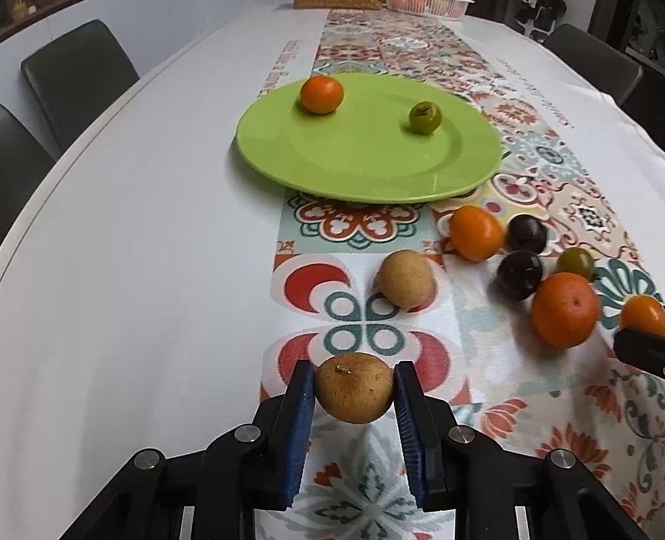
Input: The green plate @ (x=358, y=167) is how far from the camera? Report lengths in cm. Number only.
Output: 24.5
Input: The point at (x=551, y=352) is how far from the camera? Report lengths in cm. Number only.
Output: 15.8
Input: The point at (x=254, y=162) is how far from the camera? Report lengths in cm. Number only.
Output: 22.5
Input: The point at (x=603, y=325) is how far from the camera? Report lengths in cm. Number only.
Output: 16.5
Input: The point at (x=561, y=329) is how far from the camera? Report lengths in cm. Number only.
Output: 14.2
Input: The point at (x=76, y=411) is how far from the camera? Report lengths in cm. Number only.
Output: 13.8
